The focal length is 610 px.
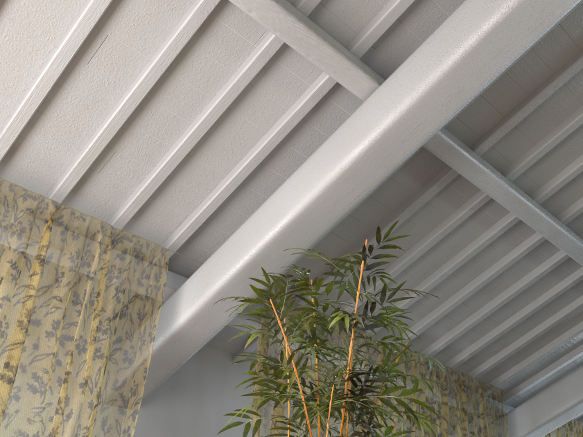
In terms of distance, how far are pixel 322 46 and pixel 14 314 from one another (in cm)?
833

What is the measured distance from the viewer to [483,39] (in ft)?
9.99

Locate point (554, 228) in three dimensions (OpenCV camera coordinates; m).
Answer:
(2.01, 0.07, 4.71)

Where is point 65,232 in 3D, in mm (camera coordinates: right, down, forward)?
(-3714, 228, 10103)

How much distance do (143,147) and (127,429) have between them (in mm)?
5809

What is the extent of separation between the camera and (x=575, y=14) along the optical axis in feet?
12.3

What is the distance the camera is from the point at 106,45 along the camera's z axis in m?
3.25

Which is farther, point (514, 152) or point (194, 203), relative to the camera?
point (514, 152)

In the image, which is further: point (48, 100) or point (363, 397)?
point (48, 100)

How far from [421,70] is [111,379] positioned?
726cm

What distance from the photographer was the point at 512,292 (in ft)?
18.2

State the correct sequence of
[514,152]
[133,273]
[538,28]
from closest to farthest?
[538,28]
[514,152]
[133,273]

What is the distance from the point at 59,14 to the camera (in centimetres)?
309

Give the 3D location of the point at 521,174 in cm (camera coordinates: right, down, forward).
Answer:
(172, -33, 461)

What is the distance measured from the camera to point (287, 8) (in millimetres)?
3080

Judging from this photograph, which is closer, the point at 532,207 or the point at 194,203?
the point at 194,203

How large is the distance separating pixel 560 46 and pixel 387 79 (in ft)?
4.25

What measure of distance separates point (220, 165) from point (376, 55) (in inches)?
46.6

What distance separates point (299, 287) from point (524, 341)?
3893 millimetres

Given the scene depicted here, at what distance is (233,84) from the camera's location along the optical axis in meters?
3.50

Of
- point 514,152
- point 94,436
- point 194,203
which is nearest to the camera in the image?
point 194,203

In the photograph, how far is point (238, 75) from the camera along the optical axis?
347 centimetres

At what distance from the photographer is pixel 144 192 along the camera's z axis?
3885 millimetres
